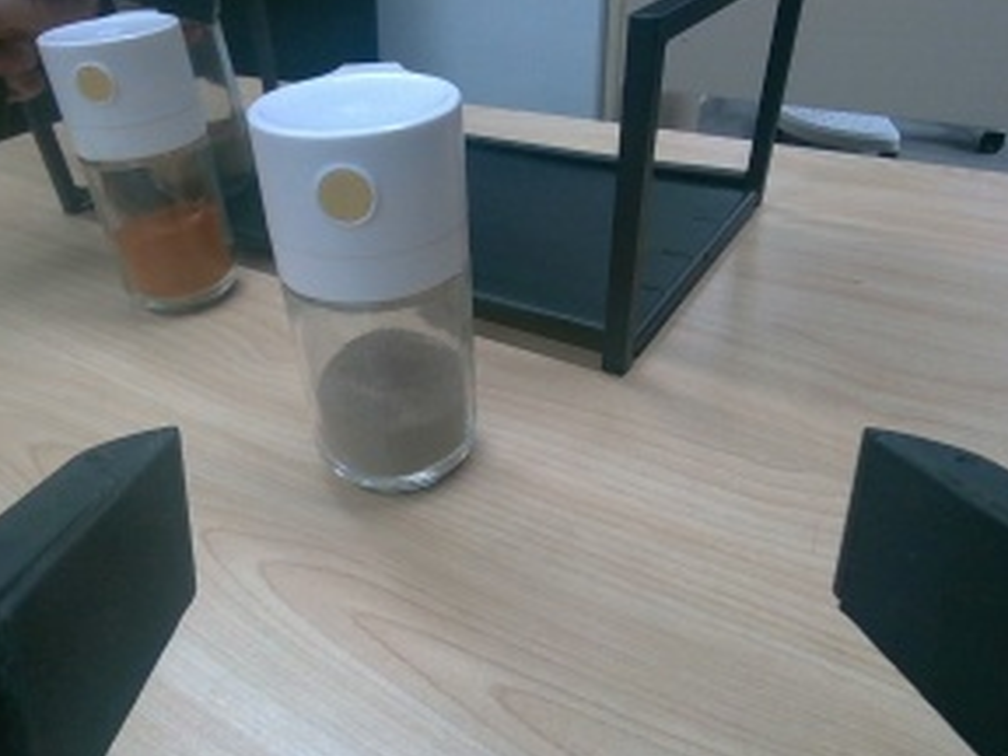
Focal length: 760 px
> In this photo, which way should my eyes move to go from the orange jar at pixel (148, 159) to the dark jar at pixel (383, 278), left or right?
Right
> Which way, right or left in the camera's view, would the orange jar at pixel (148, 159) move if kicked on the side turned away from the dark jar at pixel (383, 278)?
Right
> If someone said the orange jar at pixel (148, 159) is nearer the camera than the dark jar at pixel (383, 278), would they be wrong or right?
Wrong
